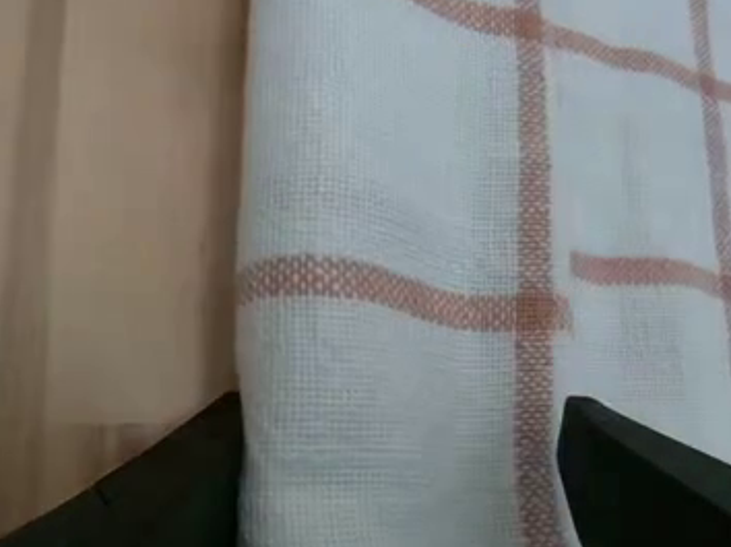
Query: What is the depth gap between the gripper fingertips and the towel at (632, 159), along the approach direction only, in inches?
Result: 2.1 inches.
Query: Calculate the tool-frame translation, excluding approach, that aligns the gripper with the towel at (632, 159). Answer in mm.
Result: The gripper should go 51 millimeters to the right and 37 millimeters up.
